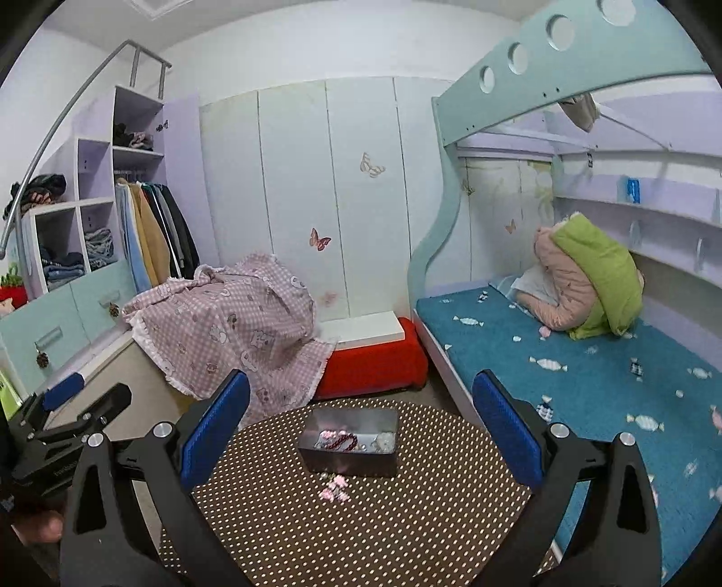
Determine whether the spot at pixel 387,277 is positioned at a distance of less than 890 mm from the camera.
no

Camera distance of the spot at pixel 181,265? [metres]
1.239 m

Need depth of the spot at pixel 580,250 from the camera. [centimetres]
98.8 cm

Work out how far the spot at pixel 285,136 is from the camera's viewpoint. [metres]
1.342 m

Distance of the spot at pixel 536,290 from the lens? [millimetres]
1253 mm

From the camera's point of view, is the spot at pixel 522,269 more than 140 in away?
no

